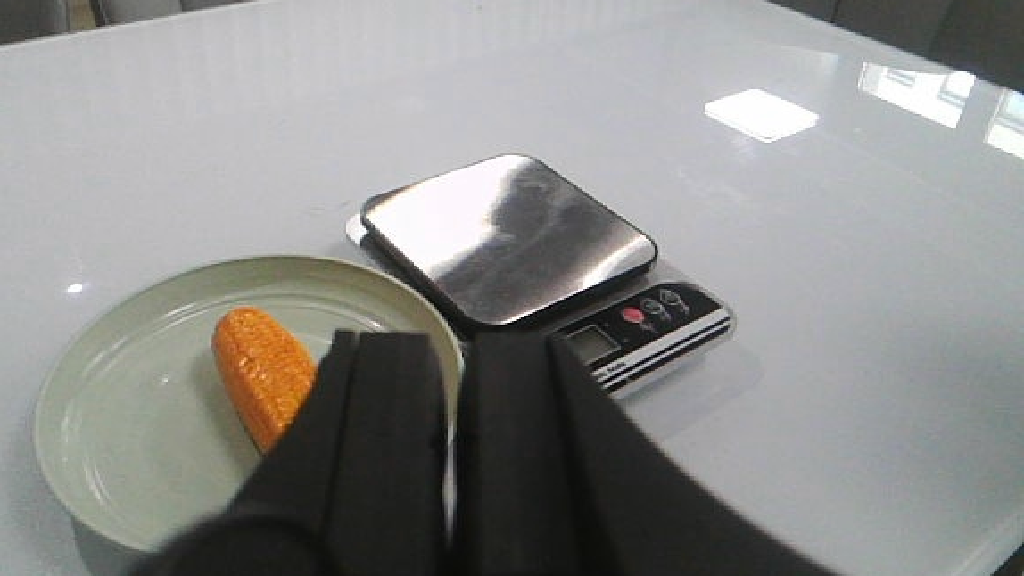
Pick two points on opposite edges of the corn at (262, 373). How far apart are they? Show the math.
True size ~ 3.9 cm
Opposite edges: (227, 391), (305, 351)
Size in the image = sqrt((305 - 227)**2 + (391 - 351)**2) = 88 px
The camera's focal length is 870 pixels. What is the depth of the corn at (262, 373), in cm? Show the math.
Distance from the camera = focal length * true size / size in the image = 870 * 3.9 / 88 = 38.6 cm
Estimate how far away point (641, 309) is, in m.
0.479
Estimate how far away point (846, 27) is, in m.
1.124
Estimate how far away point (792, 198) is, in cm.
62.9
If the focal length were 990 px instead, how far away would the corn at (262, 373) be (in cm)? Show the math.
Distance from the camera = focal length * true size / size in the image = 990 * 3.9 / 88 = 43.9 cm
